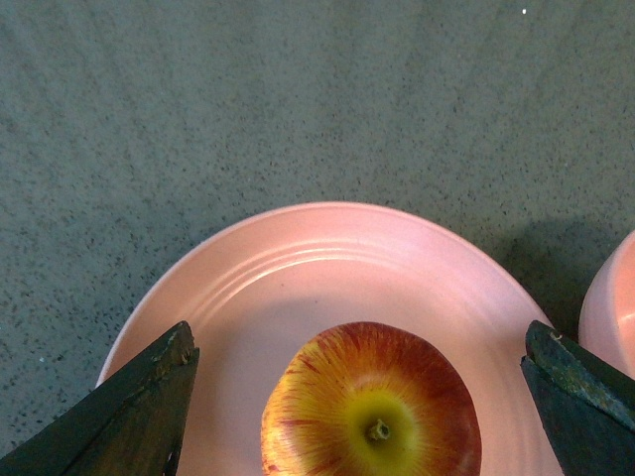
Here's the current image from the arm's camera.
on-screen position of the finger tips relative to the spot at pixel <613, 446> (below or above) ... above
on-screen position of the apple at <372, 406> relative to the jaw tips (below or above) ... below
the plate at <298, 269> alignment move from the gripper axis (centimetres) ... left: 1.9; down: 4.5
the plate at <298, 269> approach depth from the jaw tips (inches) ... 3.7
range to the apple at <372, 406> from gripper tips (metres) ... 0.033
